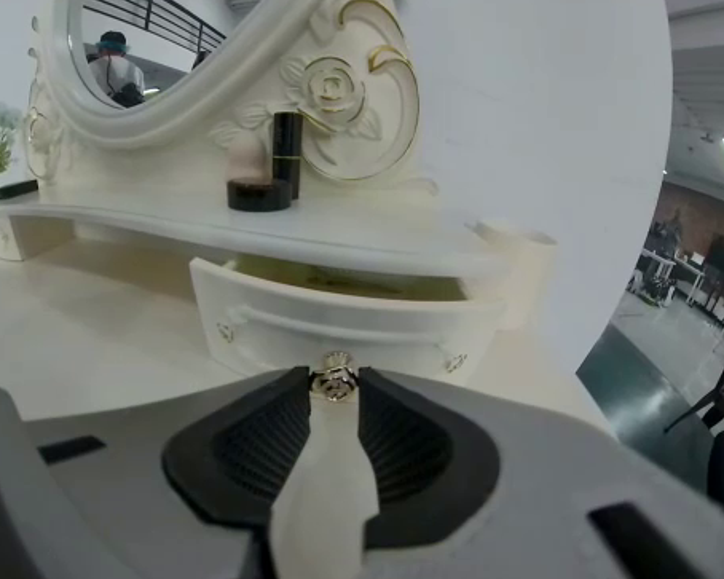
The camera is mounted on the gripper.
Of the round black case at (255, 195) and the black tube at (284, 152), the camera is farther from the black tube.
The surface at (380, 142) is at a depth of 20.5cm.
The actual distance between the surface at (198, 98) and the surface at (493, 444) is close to 31.7cm.
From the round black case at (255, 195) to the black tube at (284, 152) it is 5.5cm.
